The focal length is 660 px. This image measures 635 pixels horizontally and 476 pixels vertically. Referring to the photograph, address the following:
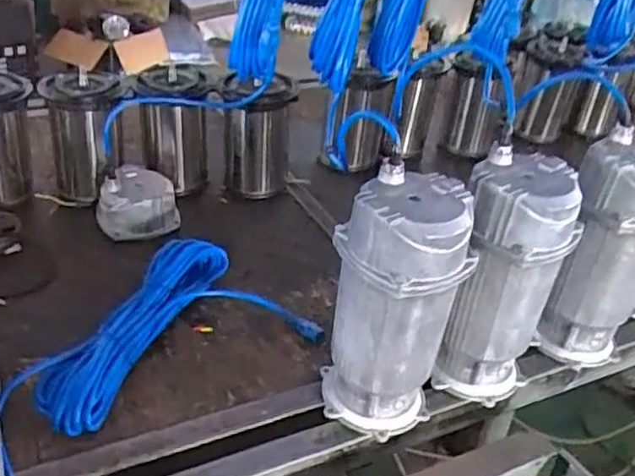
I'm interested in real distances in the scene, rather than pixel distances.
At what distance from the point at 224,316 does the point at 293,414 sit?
191 mm

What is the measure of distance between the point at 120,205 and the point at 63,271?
0.468 feet

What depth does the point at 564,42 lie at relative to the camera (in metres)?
1.556

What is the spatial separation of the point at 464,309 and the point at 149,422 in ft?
1.310

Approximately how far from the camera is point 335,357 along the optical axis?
800 mm

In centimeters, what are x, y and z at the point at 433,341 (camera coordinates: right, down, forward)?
(12.6, 11.3, 72.7)

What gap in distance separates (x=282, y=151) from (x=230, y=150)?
110 mm

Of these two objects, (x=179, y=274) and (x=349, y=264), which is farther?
(x=179, y=274)

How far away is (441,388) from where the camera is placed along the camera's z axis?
0.866 metres

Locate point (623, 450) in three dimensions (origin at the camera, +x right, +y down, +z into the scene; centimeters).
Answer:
(87.5, 60.7, 194.6)

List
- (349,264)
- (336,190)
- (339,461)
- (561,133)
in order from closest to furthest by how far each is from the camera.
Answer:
(349,264) → (339,461) → (336,190) → (561,133)

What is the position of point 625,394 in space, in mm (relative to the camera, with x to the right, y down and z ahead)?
(935, 476, 2070)

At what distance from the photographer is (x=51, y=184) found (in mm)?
1250

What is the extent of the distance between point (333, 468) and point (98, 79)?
2.441 ft

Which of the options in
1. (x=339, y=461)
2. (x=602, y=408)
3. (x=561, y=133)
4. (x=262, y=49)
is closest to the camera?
(x=339, y=461)

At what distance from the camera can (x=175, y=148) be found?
118.4 centimetres

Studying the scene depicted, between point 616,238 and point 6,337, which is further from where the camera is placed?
point 6,337

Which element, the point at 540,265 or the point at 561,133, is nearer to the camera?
the point at 540,265

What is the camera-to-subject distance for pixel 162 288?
3.036 ft

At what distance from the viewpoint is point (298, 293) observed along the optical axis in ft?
3.329

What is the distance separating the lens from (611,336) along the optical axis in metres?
0.945

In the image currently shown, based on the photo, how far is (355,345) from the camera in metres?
0.739

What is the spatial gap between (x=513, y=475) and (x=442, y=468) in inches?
3.88
